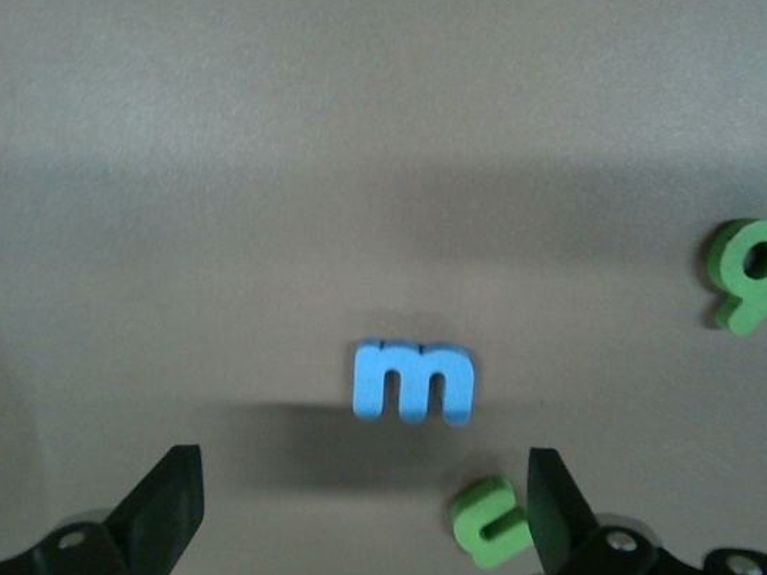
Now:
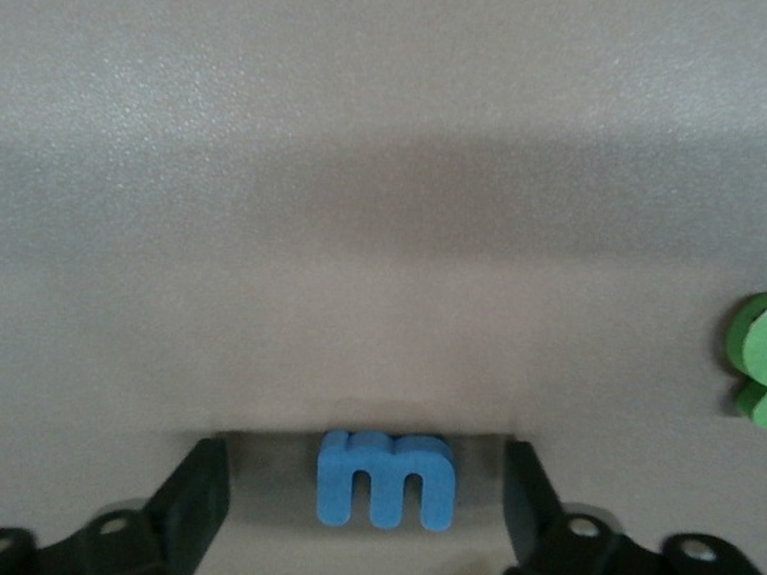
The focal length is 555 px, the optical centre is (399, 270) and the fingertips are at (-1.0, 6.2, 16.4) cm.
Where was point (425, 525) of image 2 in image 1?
[447, 421]
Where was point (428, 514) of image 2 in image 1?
[450, 409]
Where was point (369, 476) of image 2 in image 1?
[399, 375]
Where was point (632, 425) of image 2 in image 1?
[623, 340]
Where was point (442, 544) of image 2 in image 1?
[461, 445]
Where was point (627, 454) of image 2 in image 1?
[620, 365]
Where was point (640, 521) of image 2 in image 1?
[632, 424]
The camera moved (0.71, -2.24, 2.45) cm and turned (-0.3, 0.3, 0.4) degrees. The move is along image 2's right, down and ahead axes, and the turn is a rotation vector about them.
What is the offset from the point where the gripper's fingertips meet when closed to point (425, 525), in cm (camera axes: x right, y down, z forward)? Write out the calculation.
Match in image 1: (447, 421)
Lens distortion: small
With the camera's turn undone = (447, 421) rotated by (0.3, -0.3, -0.4) degrees = (445, 417)
Parallax in y = 417 - 525 = -108 px
Pixels from centre = 417 - 270 = 147 px
Depth = (focal length × move down - pixels from centre × move ahead) / parallax = (555 × (-2.24) - 147 × 2.45) / (-108) = (-1243.2 - 360.15) / (-108) = -1603.35 / (-108) = 14.8 cm
Right of the camera = (x - centre x) × depth / focal length = (425 - 399) × 14.8 / 555 = 0.7 cm
Down from the camera = (y - centre y) × depth / focal length = (525 - 270) × 14.8 / 555 = 6.8 cm
From the fingertips = (right, down, depth) - fingertips = (0.7, 6.8, 14.8) - (-1.0, 6.2, 16.4) = (1.7, 0.6, -1.6) cm
Would closing now pinch that exact spot? yes
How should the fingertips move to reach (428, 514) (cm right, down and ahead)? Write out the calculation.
Match in image 1: (450, 409)
Lens distortion: small
With the camera's turn undone = (450, 409) rotated by (0.3, -0.3, -0.4) degrees = (448, 406)
Parallax in y = 406 - 514 = -108 px
Pixels from centre = 406 - 270 = 136 px
Depth = (focal length × move down - pixels from centre × move ahead) / parallax = (555 × (-2.24) - 136 × 2.45) / (-108) = (-1243.2 - 333.2) / (-108) = -1576.4 / (-108) = 14.6 cm
Right of the camera = (x - centre x) × depth / focal length = (428 - 399) × 14.6 / 555 = 0.8 cm
Down from the camera = (y - centre y) × depth / focal length = (514 - 270) × 14.6 / 555 = 6.4 cm
From the fingertips = (right, down, depth) - fingertips = (0.8, 6.4, 14.6) - (-1.0, 6.2, 16.4) = (1.8, 0.2, -1.8) cm
Would closing now pinch that exact spot? yes
